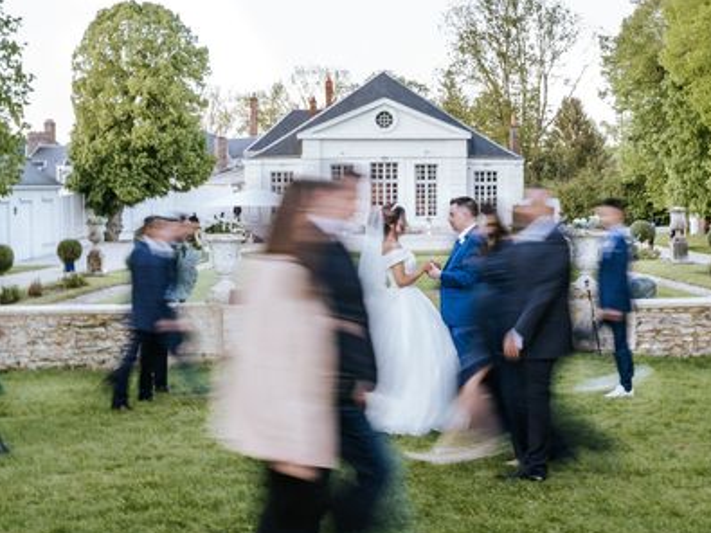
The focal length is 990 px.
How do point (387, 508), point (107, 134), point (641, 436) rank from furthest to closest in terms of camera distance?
point (107, 134) > point (641, 436) > point (387, 508)

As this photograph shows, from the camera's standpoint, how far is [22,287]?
25.2 m

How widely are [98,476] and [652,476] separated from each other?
12.8 feet

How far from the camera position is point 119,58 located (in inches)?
1852

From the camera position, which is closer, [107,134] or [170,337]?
[170,337]

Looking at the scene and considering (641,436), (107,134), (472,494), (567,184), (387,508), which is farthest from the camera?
(107,134)

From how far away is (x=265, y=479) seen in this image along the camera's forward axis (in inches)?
159

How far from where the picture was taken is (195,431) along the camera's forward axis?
8690 millimetres

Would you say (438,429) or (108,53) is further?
(108,53)

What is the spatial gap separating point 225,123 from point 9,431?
66081 mm

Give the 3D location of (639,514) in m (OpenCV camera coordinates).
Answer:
(1.71, 1.49, 5.96)

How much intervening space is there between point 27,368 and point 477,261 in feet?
22.5

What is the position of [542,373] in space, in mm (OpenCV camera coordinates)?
(1255, 717, 6633)

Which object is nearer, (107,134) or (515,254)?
(515,254)

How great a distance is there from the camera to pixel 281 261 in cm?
378

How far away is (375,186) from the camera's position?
49578 mm

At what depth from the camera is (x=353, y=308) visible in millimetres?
4042

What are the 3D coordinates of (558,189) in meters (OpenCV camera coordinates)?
(7.11, -2.67, 34.43)

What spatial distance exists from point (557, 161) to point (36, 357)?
35829 mm

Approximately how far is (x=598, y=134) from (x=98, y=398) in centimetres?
3936

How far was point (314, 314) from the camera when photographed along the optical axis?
3802 millimetres

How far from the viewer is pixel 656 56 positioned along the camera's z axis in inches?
1653

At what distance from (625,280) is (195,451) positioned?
4.09 meters
